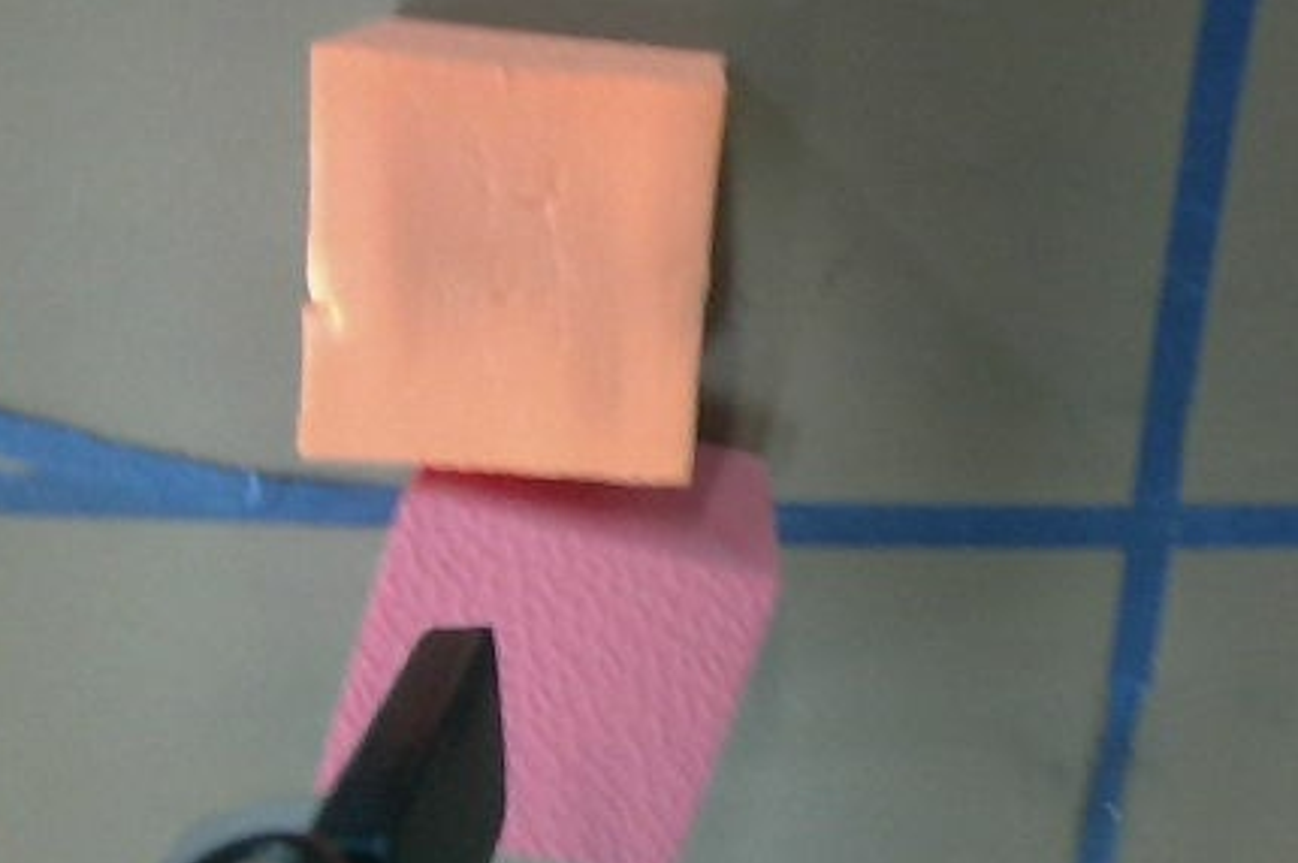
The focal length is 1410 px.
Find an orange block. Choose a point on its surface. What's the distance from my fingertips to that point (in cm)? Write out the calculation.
Where the fingertips would meet: at (923, 645), depth ≈ 15.9 cm
Orange block: at (511, 203), depth ≈ 20.2 cm
Ahead = object depth - fingertip depth = 20.2 - 15.9 = 4.3 cm
Right of the fingertips ≈ -5.6 cm
Down from the fingertips ≈ -5.3 cm
Straight-line distance = √(ahead² + right² + down²) = √(4.3² + (-5.6)² + (-5.3)²) = 8.8 cm
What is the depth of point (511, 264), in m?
0.204
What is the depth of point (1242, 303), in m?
0.276
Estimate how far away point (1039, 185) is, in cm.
26.6
